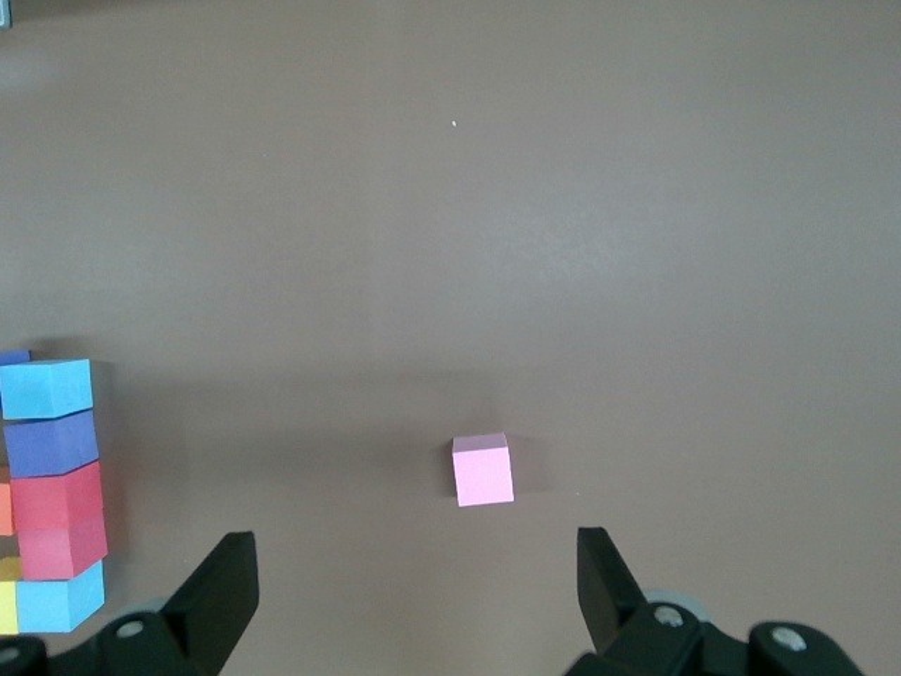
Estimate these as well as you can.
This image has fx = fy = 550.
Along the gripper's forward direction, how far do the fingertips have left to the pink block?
41.0 cm

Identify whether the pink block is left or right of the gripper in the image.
right

